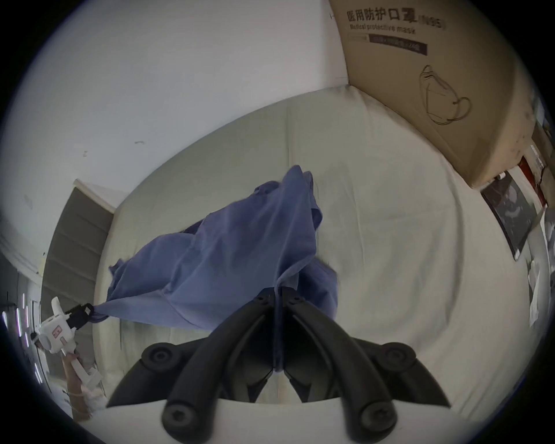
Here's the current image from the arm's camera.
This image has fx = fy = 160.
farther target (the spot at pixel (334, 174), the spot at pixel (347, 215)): spot at pixel (334, 174)
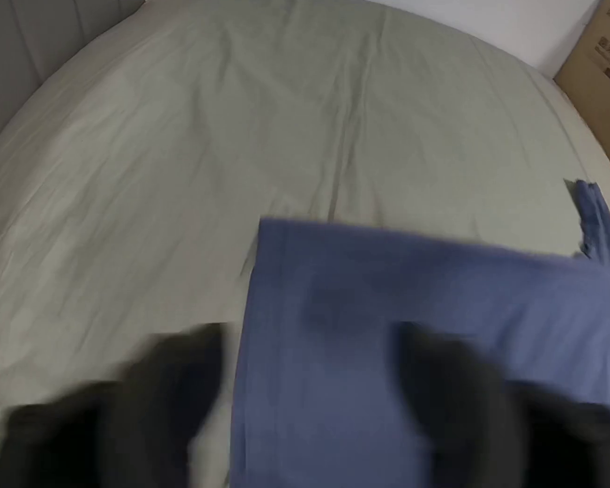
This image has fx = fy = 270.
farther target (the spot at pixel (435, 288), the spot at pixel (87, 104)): spot at pixel (87, 104)
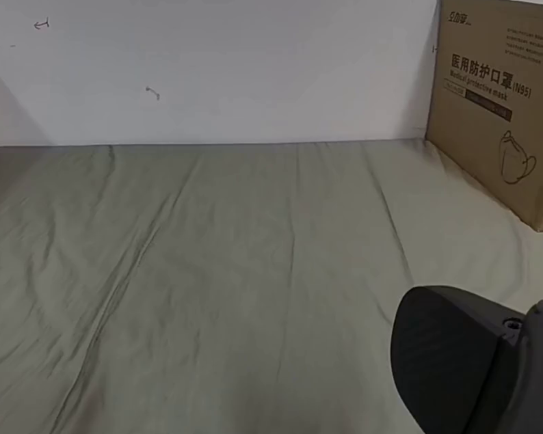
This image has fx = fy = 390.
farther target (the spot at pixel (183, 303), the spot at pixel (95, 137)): spot at pixel (95, 137)
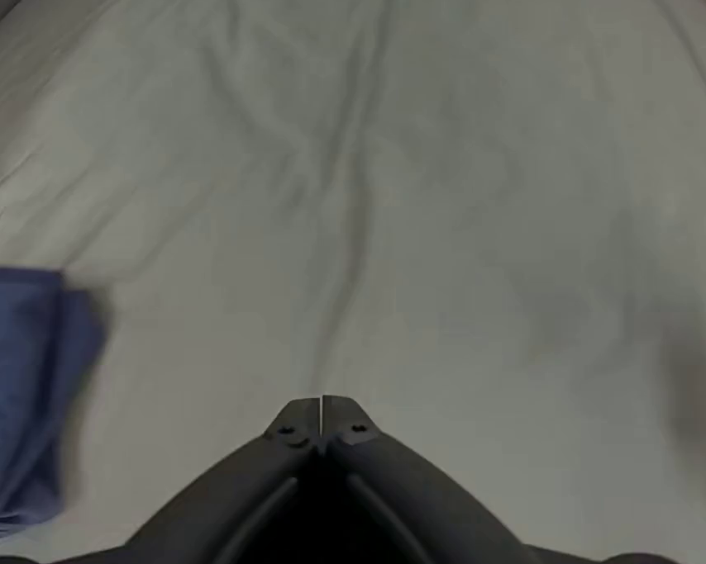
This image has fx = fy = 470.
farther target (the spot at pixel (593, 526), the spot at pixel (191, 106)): spot at pixel (191, 106)
